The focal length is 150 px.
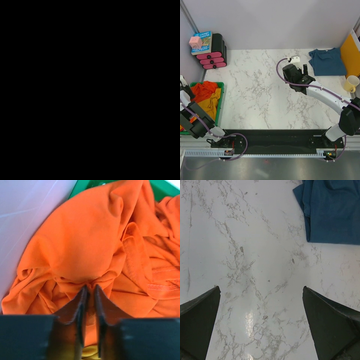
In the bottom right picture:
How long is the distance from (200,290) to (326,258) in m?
0.320

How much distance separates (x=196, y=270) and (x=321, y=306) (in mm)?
273

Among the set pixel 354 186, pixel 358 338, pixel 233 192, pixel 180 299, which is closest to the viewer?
pixel 358 338

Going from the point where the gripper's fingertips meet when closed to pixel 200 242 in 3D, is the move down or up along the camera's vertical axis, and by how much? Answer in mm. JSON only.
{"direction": "up", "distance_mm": 81}

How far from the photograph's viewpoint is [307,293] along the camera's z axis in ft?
0.443

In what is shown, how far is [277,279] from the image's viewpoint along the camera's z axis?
0.348 m

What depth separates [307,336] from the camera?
34.8 cm

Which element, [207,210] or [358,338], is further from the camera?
[207,210]

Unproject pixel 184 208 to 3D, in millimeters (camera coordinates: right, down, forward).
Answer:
(-189, -135, 311)

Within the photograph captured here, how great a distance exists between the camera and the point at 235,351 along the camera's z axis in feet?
0.973

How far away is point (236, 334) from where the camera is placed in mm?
302

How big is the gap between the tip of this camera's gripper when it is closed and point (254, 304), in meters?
0.185

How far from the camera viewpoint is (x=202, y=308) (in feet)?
0.344

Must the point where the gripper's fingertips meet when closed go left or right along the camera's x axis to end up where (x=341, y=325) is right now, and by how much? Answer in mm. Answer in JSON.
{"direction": "right", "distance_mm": 47}

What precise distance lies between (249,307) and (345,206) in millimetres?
381

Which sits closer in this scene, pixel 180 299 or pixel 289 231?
pixel 180 299

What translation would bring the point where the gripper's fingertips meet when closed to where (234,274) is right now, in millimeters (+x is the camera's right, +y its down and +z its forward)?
(-69, -12, 172)

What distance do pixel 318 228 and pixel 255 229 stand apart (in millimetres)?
154

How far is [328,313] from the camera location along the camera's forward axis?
93 mm

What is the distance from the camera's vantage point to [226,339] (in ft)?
0.969

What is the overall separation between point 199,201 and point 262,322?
30.5cm

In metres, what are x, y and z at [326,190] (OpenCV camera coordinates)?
(0.153, -0.214, 0.400)

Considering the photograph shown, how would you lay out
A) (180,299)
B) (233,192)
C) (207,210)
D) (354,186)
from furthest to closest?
(354,186) → (233,192) → (207,210) → (180,299)

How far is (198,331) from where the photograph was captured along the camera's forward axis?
97 mm

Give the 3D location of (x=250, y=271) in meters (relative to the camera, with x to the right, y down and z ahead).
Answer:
(-0.044, 0.004, 0.332)

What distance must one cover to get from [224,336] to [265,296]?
0.393ft
